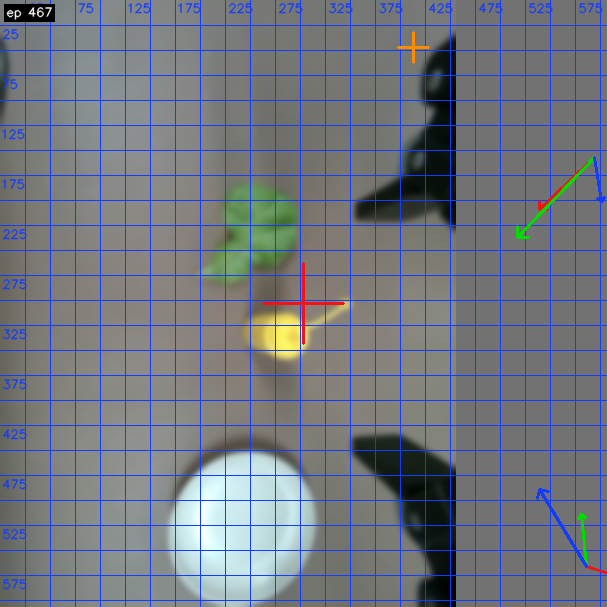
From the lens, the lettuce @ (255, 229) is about 51.8 cm away.
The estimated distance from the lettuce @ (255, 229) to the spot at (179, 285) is 13.3 cm.
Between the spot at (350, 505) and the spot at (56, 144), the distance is 65.8 cm.
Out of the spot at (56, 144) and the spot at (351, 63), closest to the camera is the spot at (56, 144).
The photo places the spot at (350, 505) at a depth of 53.7 cm.
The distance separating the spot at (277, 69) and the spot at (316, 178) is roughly 17.4 cm.
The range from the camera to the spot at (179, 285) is 50.7 cm.
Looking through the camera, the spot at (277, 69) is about 54.5 cm away.
